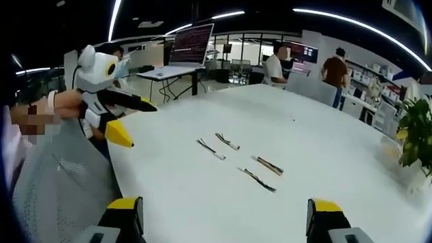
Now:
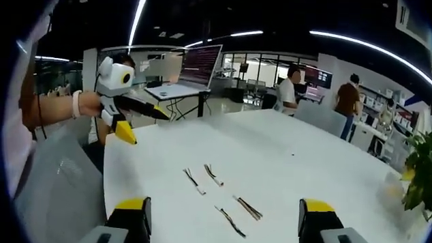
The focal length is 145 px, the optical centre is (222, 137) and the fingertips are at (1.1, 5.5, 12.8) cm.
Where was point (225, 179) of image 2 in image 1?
[239, 143]
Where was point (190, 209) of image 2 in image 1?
[214, 174]
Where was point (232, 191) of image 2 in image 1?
[250, 152]
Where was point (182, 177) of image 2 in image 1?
[198, 147]
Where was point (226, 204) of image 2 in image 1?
[247, 164]
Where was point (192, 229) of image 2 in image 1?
[222, 192]
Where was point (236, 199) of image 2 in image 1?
[255, 159]
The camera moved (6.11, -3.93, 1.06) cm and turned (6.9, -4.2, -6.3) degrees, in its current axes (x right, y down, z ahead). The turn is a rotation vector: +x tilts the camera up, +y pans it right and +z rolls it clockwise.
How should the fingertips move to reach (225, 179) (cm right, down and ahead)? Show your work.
Same point in image 1: (239, 143)
Lens distortion: small
With the camera's turn undone = (239, 143) rotated by (-6.9, 4.2, 6.3) degrees = (248, 163)
Disparity in x = 248 - 225 = 23 px
Pixels from centre = 248 - 222 = 26 px
Depth = (focal length * move right - pixels from centre * move ahead) / disparity = (145 * 6.11 - 26 * 1.06) / 23 = (885.95 - 27.56) / 23 = 858.39 / 23 = 37.3 cm
Right of the camera: about 0.8 cm
Down from the camera: about 11.0 cm
From the fingertips = (right, down, depth) - fingertips = (0.8, 11.0, 37.3) - (1.1, 5.5, 12.8) = (-0.3, 5.5, 24.5) cm
Between the fingers? no
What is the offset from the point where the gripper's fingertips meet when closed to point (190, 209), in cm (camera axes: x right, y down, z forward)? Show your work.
Same point in image 1: (214, 174)
Lens distortion: too large to triangulate
Depth: about 26.5 cm
Right of the camera: about -6.5 cm
Down from the camera: about 14.6 cm
From the fingertips = (right, down, depth) - fingertips = (-6.5, 14.6, 26.5) - (1.1, 5.5, 12.8) = (-7.6, 9.1, 13.7) cm
Between the fingers? no
